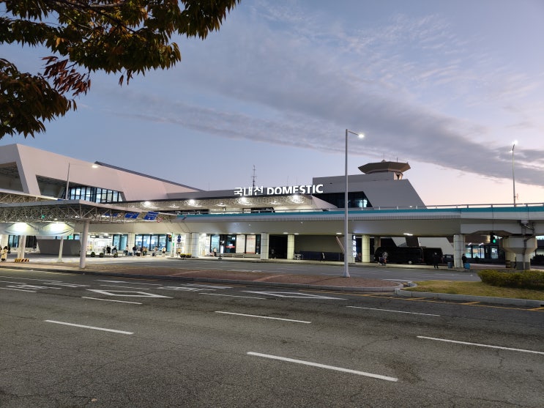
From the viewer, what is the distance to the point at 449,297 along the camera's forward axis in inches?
601

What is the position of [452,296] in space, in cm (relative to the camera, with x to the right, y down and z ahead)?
(783, 401, 1520)

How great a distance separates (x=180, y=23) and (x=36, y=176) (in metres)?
63.6

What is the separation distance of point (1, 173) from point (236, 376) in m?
74.5

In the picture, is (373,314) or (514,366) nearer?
(514,366)

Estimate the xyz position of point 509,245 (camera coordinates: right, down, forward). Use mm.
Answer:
(26844, 4723, 39562)

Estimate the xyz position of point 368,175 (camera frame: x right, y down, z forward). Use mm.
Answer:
(17450, -5156, 63125)

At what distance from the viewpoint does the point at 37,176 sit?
2233 inches

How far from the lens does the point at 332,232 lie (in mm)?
52281

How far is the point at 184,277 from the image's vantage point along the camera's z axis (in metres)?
22.0

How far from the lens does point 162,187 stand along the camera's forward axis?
76.8 metres

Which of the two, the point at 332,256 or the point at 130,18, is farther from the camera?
the point at 332,256

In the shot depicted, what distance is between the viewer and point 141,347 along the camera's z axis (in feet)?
22.9

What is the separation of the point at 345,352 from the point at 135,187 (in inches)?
2764

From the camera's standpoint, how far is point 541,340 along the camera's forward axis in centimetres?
806

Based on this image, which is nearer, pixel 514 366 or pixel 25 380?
pixel 25 380

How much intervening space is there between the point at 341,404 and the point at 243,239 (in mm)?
59741

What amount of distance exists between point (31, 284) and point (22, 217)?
2344 cm

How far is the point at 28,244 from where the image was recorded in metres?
70.1

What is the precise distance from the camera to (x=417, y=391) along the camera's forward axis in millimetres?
4984

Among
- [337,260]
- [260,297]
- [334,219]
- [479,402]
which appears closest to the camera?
[479,402]

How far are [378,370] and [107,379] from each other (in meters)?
4.30

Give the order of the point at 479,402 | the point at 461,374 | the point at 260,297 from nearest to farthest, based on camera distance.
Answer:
the point at 479,402, the point at 461,374, the point at 260,297
